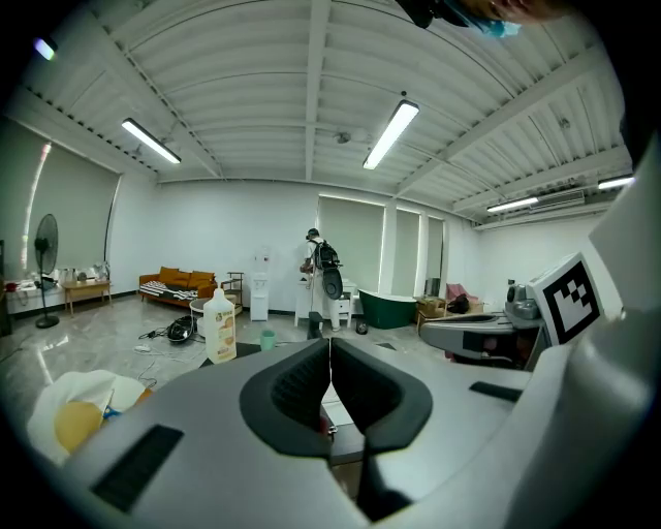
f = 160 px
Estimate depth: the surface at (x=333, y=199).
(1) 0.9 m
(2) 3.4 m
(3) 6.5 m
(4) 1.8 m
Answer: (2) 3.4 m
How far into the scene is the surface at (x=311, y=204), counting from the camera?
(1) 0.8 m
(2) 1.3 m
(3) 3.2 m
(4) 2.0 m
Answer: (3) 3.2 m
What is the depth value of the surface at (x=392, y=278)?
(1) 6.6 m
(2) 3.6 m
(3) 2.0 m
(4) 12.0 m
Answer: (2) 3.6 m
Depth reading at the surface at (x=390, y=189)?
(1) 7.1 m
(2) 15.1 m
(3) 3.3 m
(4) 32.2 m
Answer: (3) 3.3 m
